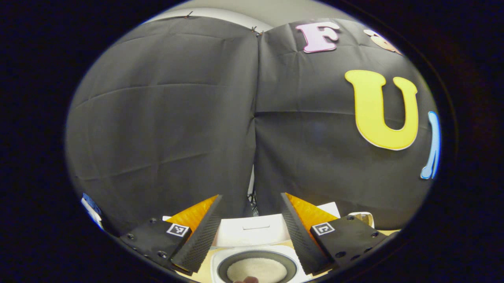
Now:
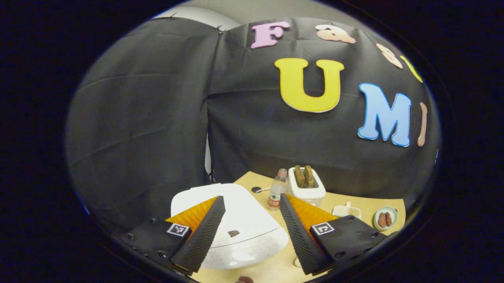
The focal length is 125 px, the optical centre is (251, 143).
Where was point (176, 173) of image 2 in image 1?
hidden
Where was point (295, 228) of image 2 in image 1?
on the gripper
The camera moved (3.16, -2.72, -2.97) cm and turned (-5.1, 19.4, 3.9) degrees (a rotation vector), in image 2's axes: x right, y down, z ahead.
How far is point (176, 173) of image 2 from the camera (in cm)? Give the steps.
Same point in image 1: hidden, so can't triangulate
Depth ~ 57.5 cm
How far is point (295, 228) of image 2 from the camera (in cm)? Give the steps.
Same point in image 1: it moves with the camera, so can't triangulate
Depth ~ 7.7 cm
